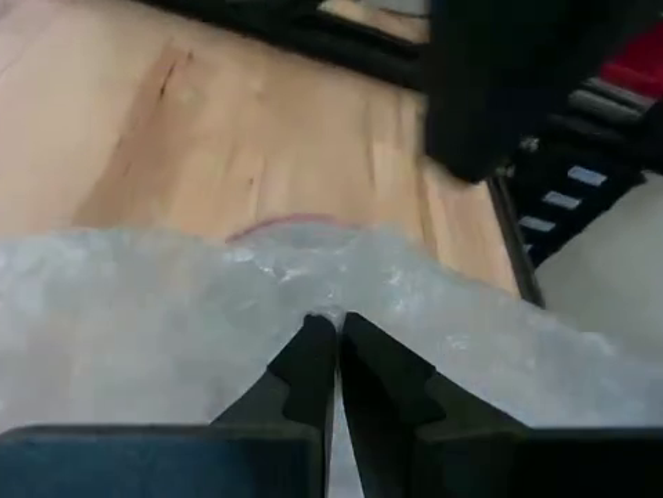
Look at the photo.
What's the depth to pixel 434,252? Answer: Its depth is about 13.7 inches.
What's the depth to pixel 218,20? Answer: Its depth is about 17.8 inches.
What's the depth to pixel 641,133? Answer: Its depth is about 20.1 inches.
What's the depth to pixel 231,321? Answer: Its depth is about 9.1 inches.
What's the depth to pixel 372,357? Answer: Its depth is about 3.1 inches.
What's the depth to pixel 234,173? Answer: Its depth is about 13.0 inches.
